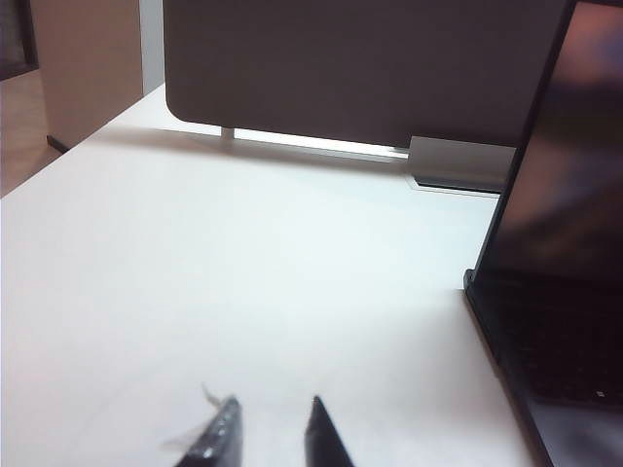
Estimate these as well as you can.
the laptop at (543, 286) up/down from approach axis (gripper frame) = down by 164 millimetres
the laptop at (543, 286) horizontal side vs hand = right
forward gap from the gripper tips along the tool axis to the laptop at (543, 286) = 277 millimetres
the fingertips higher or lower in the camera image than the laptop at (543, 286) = lower
